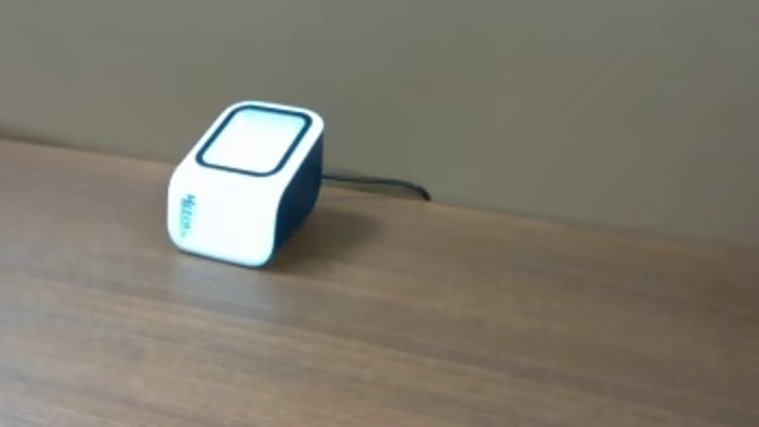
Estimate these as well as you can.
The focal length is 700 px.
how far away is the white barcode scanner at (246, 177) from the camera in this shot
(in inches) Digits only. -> 19.8
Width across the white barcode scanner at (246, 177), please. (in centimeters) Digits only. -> 10.8
